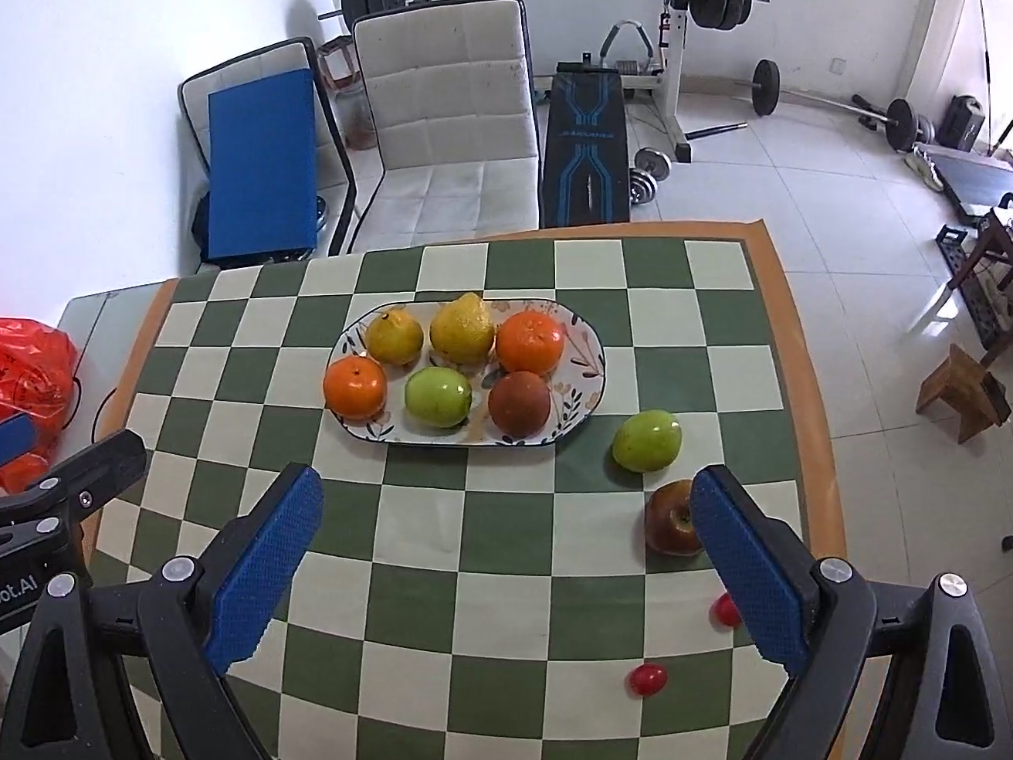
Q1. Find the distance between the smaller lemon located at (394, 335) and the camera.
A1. Depth: 43.8 centimetres.

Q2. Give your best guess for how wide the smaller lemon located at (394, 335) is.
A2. About 5.5 centimetres across.

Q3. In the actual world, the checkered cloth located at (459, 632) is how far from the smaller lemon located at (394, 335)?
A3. I get 27.3 centimetres.

